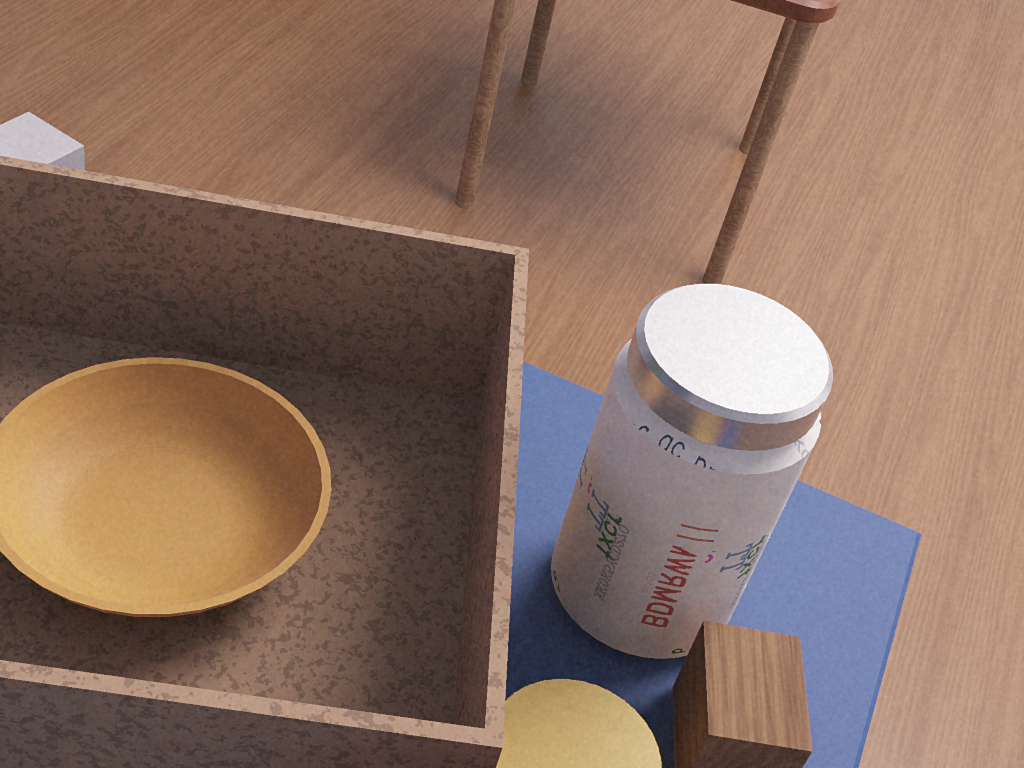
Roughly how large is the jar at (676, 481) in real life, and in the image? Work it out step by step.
Physical span ≈ 12.4 cm
Opposite edges: (600, 640), (765, 297)
Apparent span = sqrt((765 - 600)^2 + (640 - 297)^2) = 381 px
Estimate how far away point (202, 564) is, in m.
0.45
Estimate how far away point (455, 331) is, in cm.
51.1
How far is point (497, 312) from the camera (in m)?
0.50
